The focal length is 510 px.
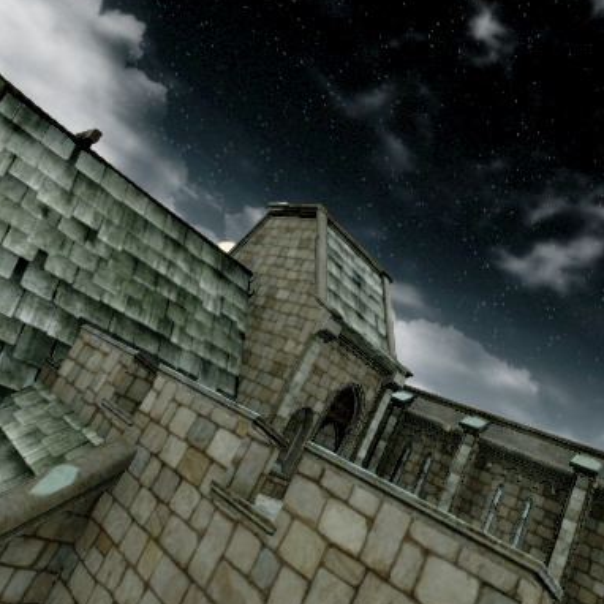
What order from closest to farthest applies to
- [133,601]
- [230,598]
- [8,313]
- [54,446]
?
[230,598]
[133,601]
[54,446]
[8,313]

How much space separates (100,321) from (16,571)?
591cm

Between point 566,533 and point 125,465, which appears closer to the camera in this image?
point 125,465

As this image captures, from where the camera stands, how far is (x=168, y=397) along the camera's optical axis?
7.07 m

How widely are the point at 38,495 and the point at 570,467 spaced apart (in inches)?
579

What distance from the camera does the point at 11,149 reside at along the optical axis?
36.3 ft

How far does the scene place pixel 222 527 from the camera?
17.6 ft

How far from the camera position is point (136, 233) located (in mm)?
13157

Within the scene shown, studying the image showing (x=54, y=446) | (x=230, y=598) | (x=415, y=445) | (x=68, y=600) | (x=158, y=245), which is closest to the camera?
(x=230, y=598)

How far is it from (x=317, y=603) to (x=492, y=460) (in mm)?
14335

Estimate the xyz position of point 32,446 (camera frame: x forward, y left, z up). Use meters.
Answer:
(7.64, 3.89, -2.09)

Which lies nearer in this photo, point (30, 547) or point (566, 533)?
point (30, 547)

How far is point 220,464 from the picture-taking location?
583cm

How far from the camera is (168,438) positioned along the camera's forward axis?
21.7 feet

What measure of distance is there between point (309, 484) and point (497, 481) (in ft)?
45.4

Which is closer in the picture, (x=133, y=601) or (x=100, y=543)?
(x=133, y=601)

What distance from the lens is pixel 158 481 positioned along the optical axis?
635cm

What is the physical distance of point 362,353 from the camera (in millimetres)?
14883

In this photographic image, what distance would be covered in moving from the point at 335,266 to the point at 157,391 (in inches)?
368

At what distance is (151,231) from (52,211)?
2.68 meters

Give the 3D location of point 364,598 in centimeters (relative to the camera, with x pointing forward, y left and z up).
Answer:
(411, -51, -237)

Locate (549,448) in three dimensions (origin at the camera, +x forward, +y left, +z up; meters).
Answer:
(15.93, -7.93, -4.67)

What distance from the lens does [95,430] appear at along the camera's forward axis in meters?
7.80
